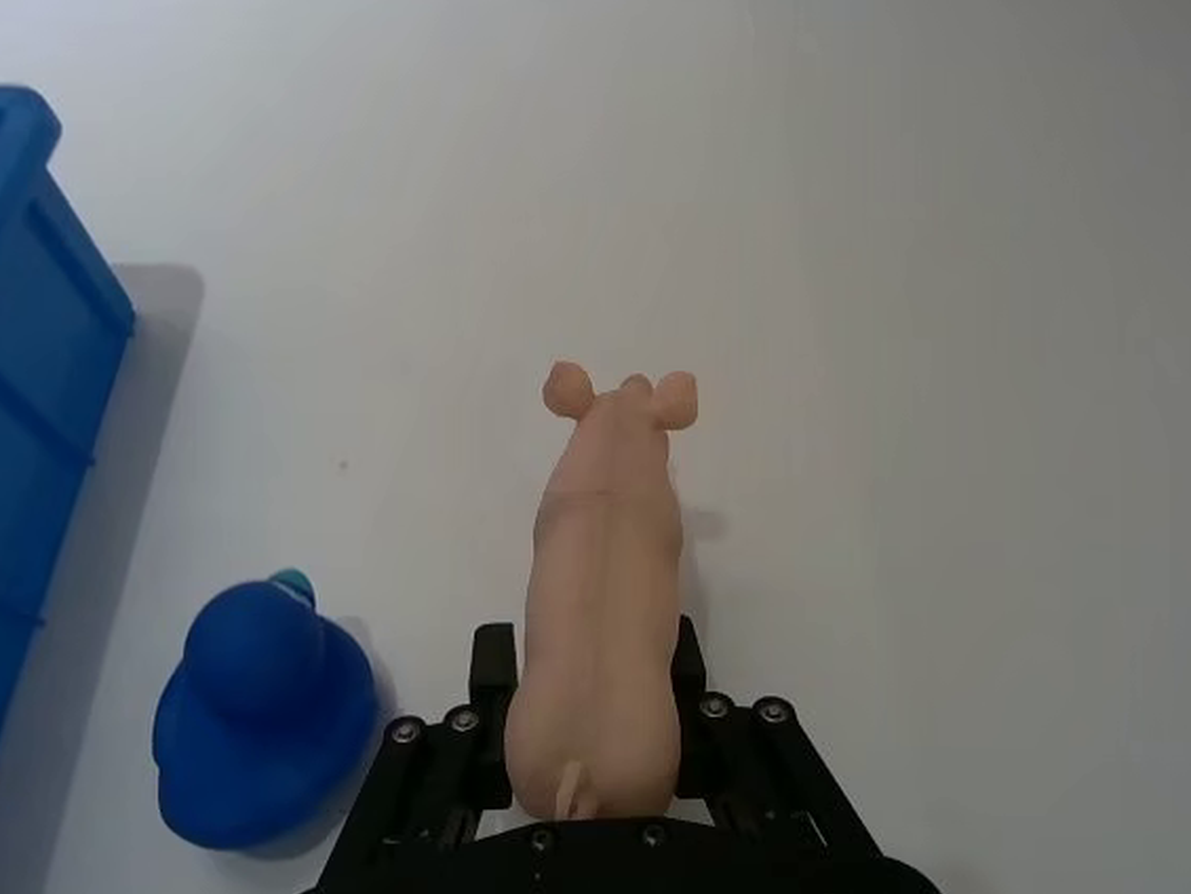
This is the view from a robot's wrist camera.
Side to side, the width of the blue doll at (270, 720) is about 4.4 centimeters.
From where the picture was taken, the pig at (603, 568) is about 15.3 centimeters away.
The range from the camera to the blue doll at (270, 720) is 16.1 centimeters.
